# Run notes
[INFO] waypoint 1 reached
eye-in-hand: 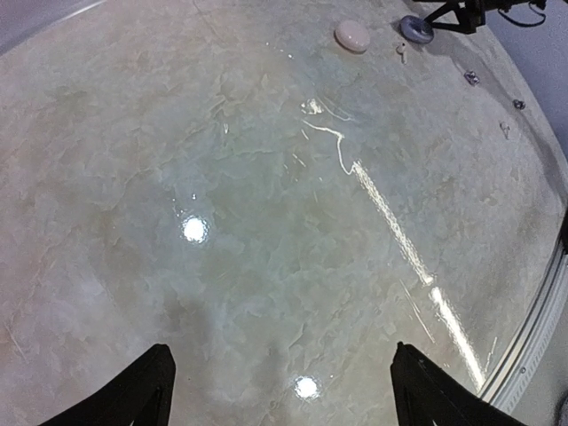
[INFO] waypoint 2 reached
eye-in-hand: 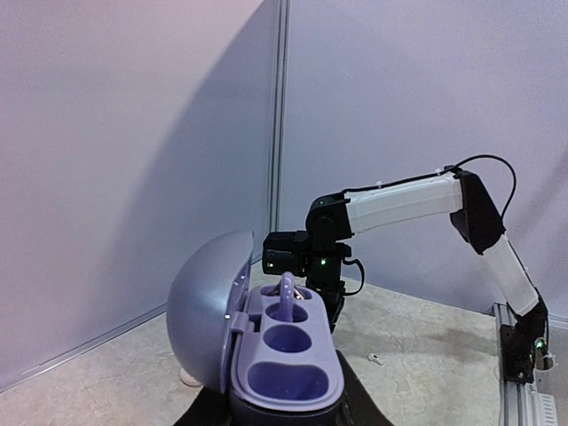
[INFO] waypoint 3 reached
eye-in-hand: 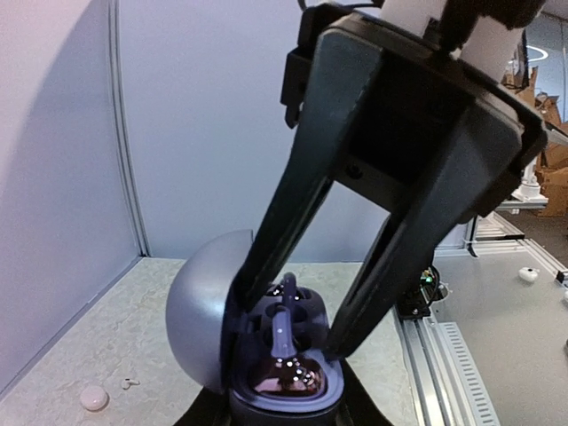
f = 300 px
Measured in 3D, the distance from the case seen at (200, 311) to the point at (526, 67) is 78.8 centimeters.
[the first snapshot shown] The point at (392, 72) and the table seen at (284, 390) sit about 40.4 centimeters from each other.
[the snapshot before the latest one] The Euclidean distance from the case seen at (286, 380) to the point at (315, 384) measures 0.7 centimeters.
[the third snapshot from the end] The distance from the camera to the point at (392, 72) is 36.6 centimeters.
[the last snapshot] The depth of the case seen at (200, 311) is 5.9 centimeters.
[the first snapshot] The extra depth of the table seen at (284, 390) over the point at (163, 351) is 15.5 centimeters.
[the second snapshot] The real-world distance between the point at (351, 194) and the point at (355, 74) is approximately 48.1 centimeters.
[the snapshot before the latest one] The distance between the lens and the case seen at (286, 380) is 6.4 centimeters.
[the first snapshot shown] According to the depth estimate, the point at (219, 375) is 23.2 centimeters from the camera.
